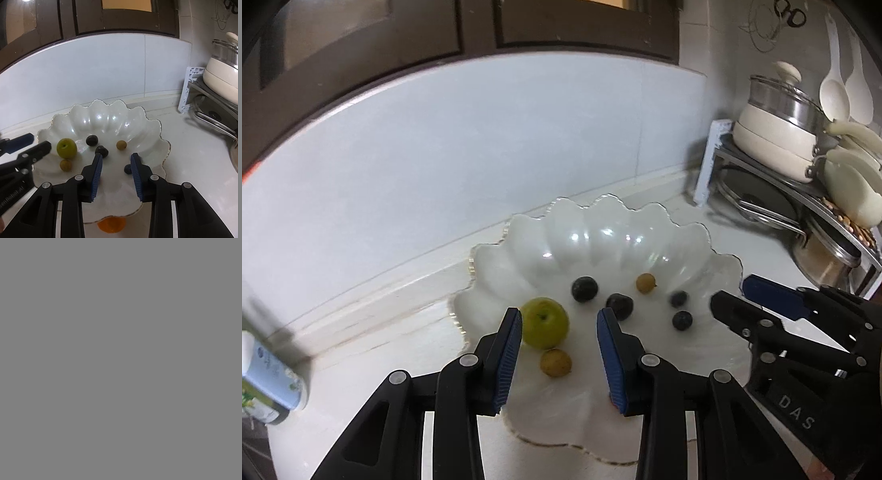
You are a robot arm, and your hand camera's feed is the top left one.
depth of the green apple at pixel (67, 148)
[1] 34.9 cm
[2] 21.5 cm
[2]
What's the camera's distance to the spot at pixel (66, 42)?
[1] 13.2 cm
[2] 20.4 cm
[2]
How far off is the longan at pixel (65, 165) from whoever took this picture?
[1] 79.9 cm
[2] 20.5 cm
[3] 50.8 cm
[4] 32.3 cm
[2]
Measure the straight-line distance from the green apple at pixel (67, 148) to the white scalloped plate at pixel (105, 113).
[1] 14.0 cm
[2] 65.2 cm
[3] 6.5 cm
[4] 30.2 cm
[1]
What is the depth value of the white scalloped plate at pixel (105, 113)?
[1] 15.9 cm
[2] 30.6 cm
[2]
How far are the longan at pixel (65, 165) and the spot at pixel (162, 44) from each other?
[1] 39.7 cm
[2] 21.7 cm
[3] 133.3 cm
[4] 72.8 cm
[1]
